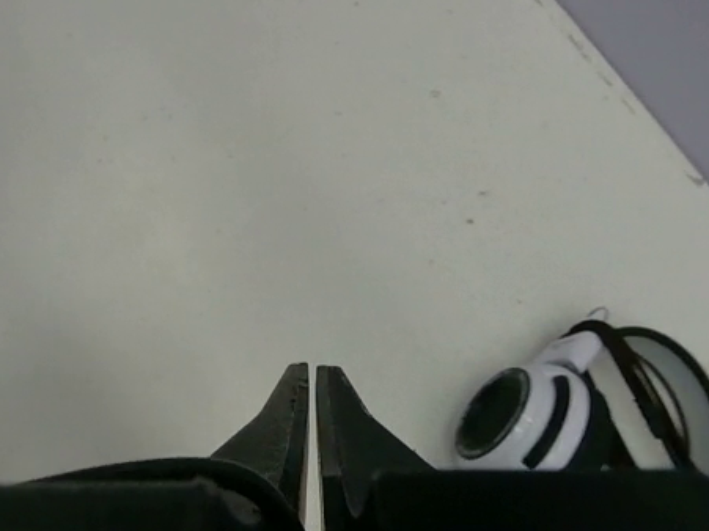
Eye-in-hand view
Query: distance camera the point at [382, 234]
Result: Roughly 45.4 centimeters.
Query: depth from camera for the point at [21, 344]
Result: Roughly 37.2 centimeters.
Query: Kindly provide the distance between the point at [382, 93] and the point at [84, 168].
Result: Roughly 22.9 centimeters.
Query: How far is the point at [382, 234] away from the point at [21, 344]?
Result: Roughly 25.3 centimeters.
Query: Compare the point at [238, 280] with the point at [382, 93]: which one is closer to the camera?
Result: The point at [238, 280].
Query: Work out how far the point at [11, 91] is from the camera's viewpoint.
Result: Roughly 41.3 centimeters.
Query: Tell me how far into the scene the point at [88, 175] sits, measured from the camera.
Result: Roughly 41.1 centimeters.
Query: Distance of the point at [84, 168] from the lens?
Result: Roughly 41.2 centimeters.
